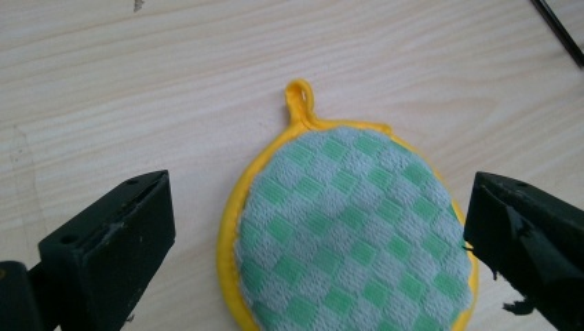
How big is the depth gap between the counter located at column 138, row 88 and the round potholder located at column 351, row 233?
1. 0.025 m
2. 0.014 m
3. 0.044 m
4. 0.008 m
3
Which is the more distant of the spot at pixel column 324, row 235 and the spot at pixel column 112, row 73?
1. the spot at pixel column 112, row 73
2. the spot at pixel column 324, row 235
1
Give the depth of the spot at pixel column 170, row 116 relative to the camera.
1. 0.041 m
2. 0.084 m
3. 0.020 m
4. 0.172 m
4
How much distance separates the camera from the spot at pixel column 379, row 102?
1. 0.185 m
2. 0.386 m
1
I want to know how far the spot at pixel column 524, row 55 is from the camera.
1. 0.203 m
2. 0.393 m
1
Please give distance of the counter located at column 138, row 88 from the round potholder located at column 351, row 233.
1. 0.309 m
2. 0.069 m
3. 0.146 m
3
